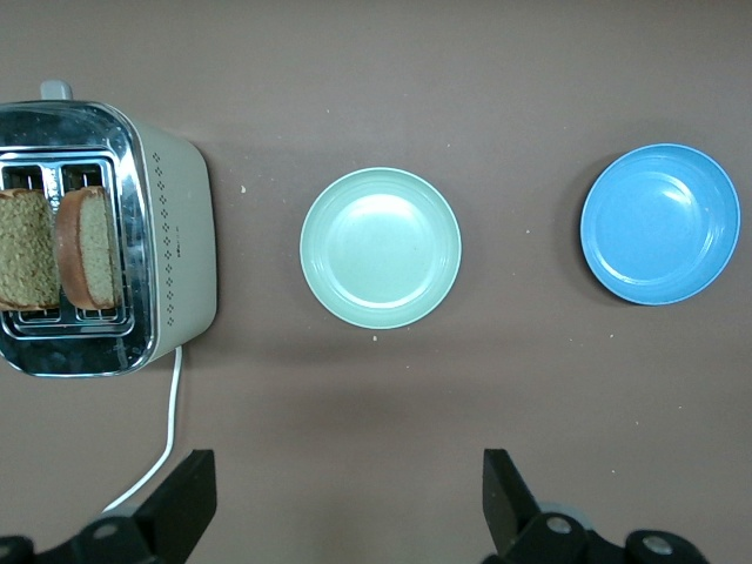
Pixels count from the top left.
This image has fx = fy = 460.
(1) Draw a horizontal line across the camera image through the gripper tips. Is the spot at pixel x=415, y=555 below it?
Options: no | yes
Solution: yes
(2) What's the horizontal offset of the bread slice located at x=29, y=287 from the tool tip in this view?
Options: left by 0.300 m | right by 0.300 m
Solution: left by 0.300 m
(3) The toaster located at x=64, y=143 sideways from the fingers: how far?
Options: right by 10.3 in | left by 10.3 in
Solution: left by 10.3 in
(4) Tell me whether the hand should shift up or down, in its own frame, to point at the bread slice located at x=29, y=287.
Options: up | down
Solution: up
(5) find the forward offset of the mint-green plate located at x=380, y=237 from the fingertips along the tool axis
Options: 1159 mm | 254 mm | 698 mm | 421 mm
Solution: 421 mm
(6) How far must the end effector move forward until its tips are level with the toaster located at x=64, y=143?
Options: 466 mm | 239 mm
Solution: 239 mm
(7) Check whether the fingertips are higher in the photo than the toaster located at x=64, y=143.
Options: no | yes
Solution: no
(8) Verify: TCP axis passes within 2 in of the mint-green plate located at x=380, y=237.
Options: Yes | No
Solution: No
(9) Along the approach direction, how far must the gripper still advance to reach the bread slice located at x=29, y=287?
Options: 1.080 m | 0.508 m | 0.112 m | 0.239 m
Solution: 0.239 m
